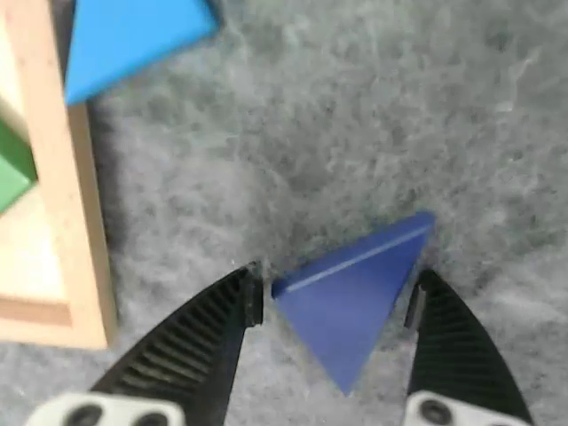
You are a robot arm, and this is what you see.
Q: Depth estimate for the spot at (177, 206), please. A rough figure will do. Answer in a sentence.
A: The camera is separated from the spot at (177, 206) by 11cm.
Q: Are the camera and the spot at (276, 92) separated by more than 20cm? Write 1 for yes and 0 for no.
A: 0
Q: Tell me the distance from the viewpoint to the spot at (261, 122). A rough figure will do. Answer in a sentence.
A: The depth of the spot at (261, 122) is 10cm.
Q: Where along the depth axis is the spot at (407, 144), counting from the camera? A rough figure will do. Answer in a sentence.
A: The camera is separated from the spot at (407, 144) by 10cm.
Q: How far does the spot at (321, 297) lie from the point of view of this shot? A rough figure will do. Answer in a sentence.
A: The spot at (321, 297) appears at a camera distance of 11cm.
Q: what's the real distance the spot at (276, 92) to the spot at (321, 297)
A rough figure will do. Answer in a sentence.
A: The real-world distance between the spot at (276, 92) and the spot at (321, 297) is approximately 6cm.
